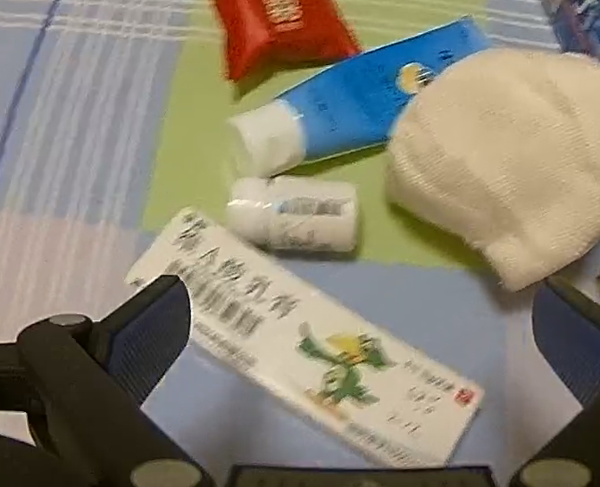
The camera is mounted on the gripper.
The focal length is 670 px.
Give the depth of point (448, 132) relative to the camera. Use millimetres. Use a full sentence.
The range from the camera to point (448, 132) is 216 mm.
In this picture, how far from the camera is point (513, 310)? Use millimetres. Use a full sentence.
Point (513, 310) appears at a camera distance of 255 mm.
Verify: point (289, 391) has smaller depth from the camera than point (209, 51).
Yes.
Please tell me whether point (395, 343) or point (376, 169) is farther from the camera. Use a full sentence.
Between point (376, 169) and point (395, 343), the one that lies farther from the camera is point (376, 169).
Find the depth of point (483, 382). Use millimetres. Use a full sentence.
From the viewpoint of this photo, point (483, 382) is 245 mm away.
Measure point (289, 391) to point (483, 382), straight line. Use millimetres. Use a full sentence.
Point (289, 391) and point (483, 382) are 79 mm apart.
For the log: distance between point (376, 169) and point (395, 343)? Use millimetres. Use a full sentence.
The Euclidean distance from point (376, 169) to point (395, 343) measures 85 mm.
